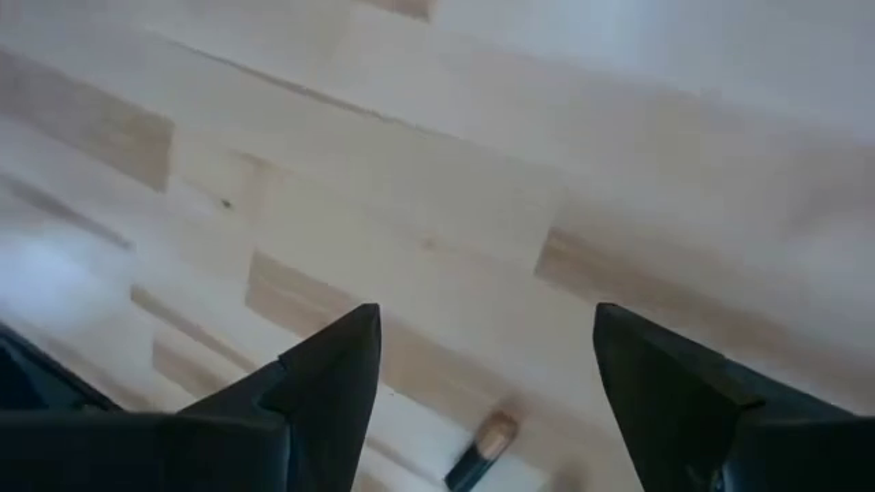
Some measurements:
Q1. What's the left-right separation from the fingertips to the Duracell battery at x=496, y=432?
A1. 1.7 centimetres to the right or so.

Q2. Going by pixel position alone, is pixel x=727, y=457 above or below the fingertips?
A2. Pixel x=727, y=457 appears below the fingertips in the frame.

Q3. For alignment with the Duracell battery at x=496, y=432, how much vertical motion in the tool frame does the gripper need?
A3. Nudge it 10.6 centimetres down.

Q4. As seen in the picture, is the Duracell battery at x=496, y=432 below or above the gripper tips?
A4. In the picture, the Duracell battery at x=496, y=432 is below the gripper tips.

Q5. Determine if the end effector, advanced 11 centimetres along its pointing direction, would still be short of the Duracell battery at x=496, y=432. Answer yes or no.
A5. no

